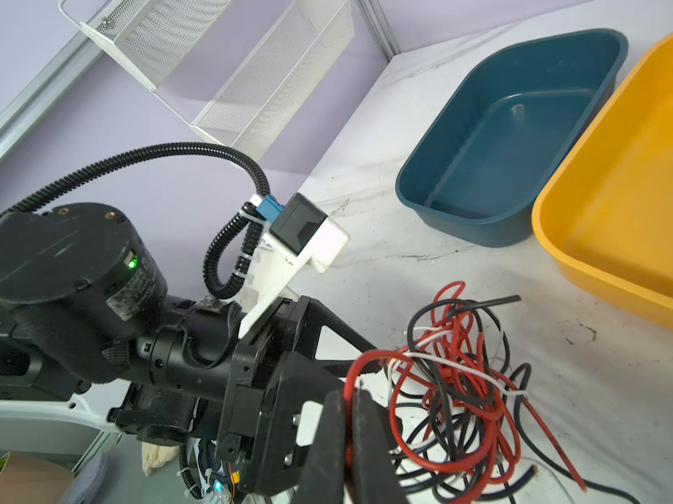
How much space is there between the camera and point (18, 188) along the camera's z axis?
44.6cm

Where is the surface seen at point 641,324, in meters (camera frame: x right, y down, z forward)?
(0.229, 0.051, 0.206)

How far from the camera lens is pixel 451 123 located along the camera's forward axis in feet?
1.23

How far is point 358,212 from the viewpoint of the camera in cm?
47.7

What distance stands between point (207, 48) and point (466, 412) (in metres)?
0.63

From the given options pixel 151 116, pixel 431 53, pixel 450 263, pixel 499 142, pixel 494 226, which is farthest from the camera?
pixel 431 53

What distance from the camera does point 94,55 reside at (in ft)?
1.41

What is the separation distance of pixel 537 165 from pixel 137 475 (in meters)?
0.73

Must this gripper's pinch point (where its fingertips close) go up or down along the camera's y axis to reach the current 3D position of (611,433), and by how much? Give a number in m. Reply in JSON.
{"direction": "down", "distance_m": 0.069}

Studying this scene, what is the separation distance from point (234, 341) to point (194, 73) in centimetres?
51.9

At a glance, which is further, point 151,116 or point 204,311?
point 151,116

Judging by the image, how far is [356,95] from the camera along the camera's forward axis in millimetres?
708

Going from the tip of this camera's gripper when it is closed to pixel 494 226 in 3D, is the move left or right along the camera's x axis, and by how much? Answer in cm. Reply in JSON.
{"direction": "right", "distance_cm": 14.2}

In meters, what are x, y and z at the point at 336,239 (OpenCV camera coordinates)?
(0.000, -0.007, 0.161)

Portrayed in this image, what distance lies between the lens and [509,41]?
454 millimetres

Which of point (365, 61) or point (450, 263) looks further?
point (365, 61)

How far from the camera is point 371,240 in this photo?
42.6 cm

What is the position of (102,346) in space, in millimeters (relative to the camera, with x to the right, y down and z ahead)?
(-116, 44, 147)

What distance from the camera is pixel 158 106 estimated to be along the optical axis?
0.50 meters

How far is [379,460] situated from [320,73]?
571mm

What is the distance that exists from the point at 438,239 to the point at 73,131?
1.897 feet

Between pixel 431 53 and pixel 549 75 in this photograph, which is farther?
pixel 431 53

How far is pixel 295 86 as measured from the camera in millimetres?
479

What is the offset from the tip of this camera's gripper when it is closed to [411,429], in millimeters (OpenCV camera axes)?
(69, 109, 172)

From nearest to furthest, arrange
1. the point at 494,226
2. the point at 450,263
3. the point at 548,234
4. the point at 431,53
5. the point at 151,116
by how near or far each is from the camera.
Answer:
the point at 548,234 < the point at 494,226 < the point at 450,263 < the point at 151,116 < the point at 431,53

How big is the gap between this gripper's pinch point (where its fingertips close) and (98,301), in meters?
0.12

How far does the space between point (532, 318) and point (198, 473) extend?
1.511 ft
